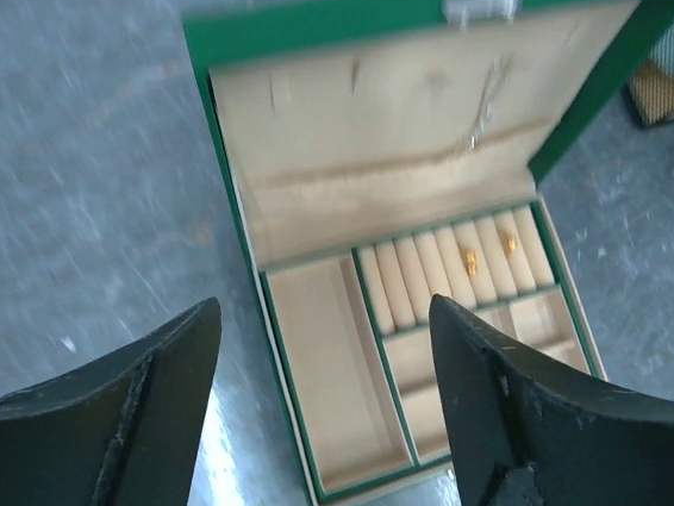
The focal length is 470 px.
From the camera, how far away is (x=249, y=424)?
1.160 ft

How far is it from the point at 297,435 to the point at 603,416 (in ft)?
0.867

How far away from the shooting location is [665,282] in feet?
1.401

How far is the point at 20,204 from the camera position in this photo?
14.10 inches

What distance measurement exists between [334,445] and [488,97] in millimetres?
243

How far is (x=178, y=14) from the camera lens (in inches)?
15.98

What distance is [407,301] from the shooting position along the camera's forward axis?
33.1cm

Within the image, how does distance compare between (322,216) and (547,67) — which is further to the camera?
(322,216)

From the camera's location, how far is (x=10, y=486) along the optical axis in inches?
2.16

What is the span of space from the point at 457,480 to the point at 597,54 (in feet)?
0.814

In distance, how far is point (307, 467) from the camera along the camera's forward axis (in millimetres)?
298

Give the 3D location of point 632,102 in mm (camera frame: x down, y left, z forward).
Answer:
(-147, -290, 456)

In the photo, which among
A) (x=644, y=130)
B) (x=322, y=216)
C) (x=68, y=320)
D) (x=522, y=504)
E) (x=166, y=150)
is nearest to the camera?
(x=522, y=504)

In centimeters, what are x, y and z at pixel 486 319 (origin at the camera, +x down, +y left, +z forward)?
(4.8, -10.9, 34.1)

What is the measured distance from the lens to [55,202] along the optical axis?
1.188 ft

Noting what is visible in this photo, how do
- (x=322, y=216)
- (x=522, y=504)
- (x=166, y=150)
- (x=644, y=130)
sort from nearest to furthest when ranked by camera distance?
1. (x=522, y=504)
2. (x=322, y=216)
3. (x=166, y=150)
4. (x=644, y=130)

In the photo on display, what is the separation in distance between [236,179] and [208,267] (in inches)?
5.12

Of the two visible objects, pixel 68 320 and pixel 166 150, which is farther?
pixel 166 150

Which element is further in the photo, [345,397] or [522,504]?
[345,397]

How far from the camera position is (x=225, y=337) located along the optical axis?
36.3cm

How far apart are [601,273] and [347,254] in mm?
248

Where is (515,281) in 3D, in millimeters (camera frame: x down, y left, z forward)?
(21, -132, 347)

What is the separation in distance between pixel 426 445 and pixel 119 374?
0.274 metres
